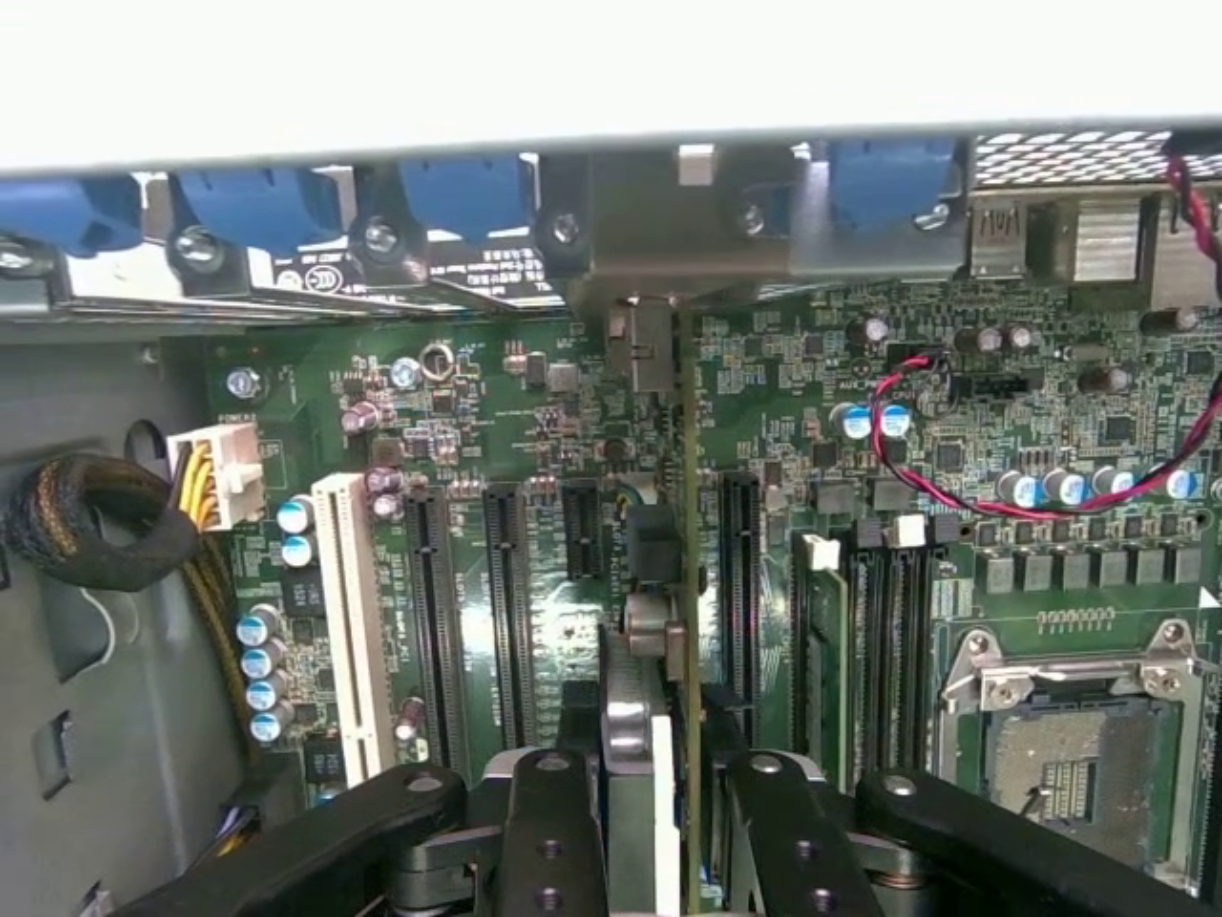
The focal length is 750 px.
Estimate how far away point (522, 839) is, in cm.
8.4
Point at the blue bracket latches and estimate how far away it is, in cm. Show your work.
Position in the image: (457, 190)
Opposite edges: (409, 202), (527, 195)
Size in pixels = sqrt((527 - 409)^2 + (202 - 195)^2) = 118 px
Physical size ≈ 1.1 cm
Distance from the camera = focal length * physical size / size in pixels = 750 * 1.1 / 118 = 7.0 cm
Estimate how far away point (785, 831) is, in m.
0.085
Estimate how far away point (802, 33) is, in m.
0.042
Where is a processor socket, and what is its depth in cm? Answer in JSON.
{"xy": [1072, 738], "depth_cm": 21.2}
